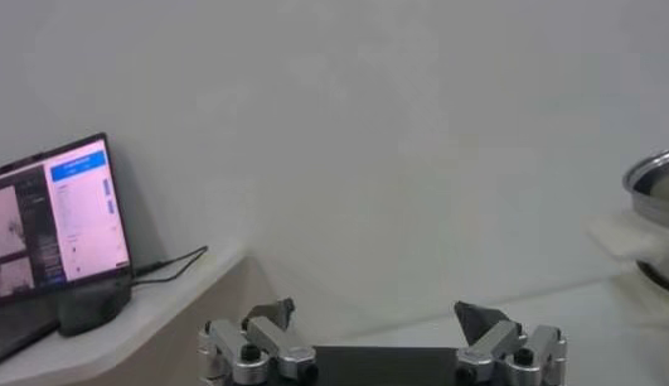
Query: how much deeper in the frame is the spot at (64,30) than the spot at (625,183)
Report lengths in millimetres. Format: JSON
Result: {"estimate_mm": 376}
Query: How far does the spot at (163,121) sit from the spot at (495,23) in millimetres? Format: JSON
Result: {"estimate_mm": 552}
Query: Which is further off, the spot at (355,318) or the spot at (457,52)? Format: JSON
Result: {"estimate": "spot at (355,318)"}
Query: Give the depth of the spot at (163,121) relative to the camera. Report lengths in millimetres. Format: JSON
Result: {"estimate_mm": 725}
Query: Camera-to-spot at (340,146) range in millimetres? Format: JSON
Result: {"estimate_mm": 663}
